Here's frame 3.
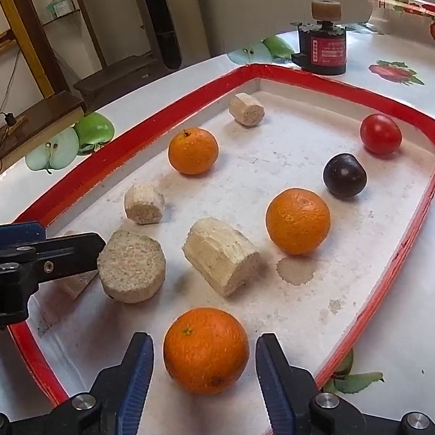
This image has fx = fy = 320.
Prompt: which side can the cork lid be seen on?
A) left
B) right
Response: B)

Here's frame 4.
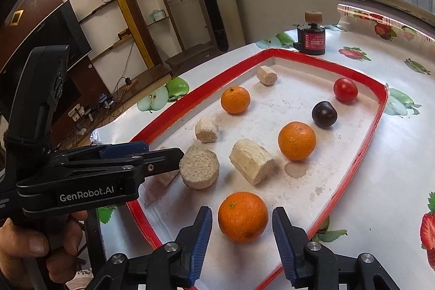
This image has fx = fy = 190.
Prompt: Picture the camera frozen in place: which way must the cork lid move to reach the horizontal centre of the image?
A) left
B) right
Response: A)

